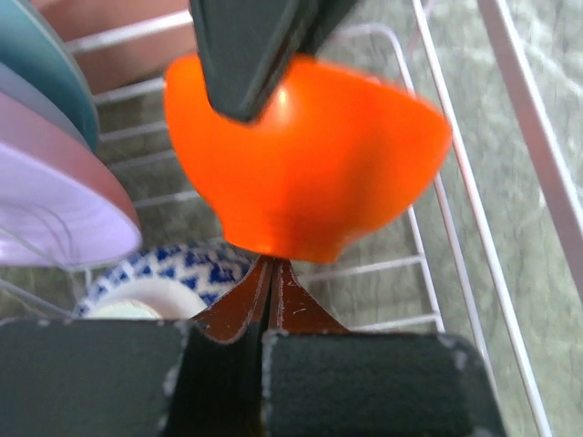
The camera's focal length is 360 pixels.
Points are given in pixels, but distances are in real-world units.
The segment joining the spot at pixel (226, 181) and the spot at pixel (21, 269) has a length of 9 inches.
The direct distance between the spot at pixel (337, 264) and the spot at pixel (279, 271) works out to 4 inches.
The spot at pixel (226, 181) sits 4 inches from the camera.
When the spot at pixel (100, 367) and the spot at pixel (150, 99) are compared by camera distance, the farther is the spot at pixel (150, 99).
The camera sees the spot at pixel (218, 238) at a depth of 9 inches.
The depth of the spot at pixel (337, 264) is 8 inches.
The distance from the camera to the spot at pixel (279, 271) is 5 inches.
In camera coordinates, the spot at pixel (21, 269) has a depth of 10 inches.
